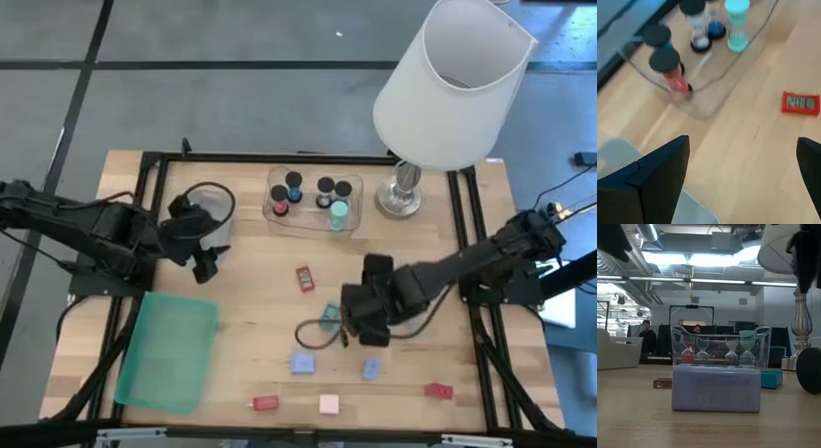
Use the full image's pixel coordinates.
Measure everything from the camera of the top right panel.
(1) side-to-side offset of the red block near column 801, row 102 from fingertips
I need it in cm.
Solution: 12.5 cm to the right
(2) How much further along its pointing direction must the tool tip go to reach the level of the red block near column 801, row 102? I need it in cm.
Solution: about 25.1 cm
